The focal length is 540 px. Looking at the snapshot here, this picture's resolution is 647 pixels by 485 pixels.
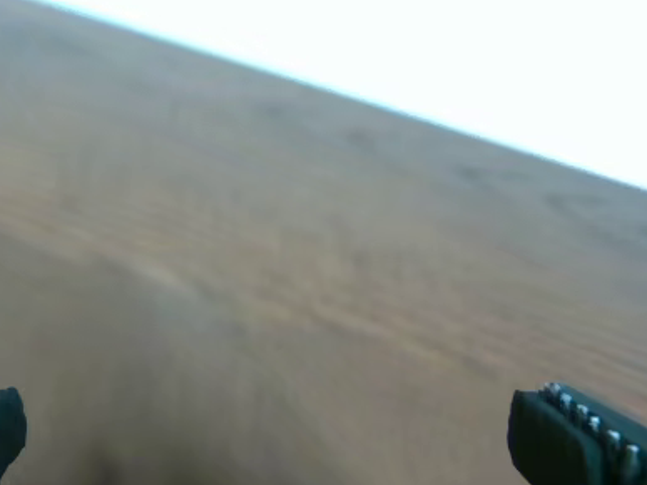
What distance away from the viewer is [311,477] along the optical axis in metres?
0.245

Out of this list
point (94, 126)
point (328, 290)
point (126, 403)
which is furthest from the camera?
point (94, 126)

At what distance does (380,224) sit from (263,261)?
115 mm

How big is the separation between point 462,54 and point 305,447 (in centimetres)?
45.2

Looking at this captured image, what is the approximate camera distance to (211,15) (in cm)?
54.7

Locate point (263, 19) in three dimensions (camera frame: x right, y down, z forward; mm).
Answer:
(-63, -231, 549)

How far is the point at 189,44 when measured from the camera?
0.564 m

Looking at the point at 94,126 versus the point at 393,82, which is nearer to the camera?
the point at 94,126

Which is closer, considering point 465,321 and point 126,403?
point 126,403

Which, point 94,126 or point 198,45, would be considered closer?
point 94,126

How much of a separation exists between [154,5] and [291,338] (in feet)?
1.362

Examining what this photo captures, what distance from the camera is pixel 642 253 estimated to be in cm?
52.9

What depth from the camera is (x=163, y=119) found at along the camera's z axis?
43.2 cm

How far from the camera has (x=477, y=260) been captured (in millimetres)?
425

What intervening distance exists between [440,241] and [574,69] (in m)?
0.284

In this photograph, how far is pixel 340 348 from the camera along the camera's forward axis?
12.15 inches

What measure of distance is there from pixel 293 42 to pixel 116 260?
0.354 meters

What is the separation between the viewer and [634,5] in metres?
0.535

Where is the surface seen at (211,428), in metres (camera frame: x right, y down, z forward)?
(-0.051, 0.084, 0.245)

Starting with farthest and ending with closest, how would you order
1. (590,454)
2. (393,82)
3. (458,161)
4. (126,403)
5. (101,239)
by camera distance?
(393,82), (458,161), (101,239), (126,403), (590,454)

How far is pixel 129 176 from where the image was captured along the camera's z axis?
1.186 ft

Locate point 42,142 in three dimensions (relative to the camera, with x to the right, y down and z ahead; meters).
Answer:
(-0.195, -0.069, 0.356)

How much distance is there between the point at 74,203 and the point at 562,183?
0.489 meters
